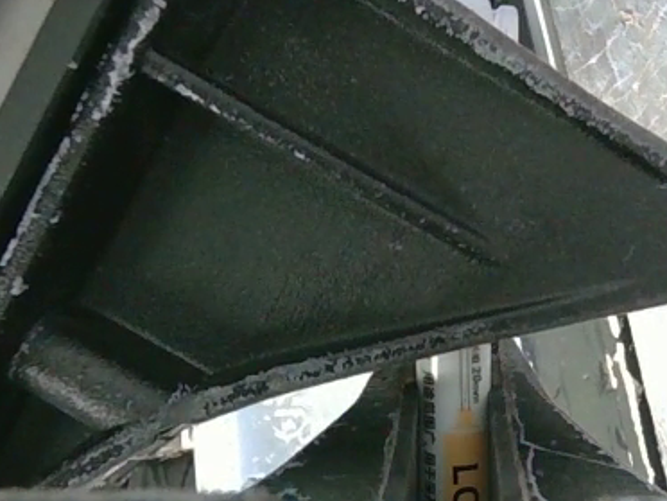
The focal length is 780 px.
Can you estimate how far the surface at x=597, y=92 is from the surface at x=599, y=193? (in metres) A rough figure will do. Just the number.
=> 0.28
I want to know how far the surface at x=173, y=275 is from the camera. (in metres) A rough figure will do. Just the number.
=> 0.10
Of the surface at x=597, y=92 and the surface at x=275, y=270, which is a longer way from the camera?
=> surface at x=597, y=92
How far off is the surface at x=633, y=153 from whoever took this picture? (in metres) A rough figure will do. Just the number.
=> 0.09
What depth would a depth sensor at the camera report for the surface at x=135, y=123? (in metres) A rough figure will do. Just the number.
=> 0.09
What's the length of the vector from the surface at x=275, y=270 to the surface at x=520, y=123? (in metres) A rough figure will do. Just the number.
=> 0.04
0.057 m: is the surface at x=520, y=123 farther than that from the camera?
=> yes
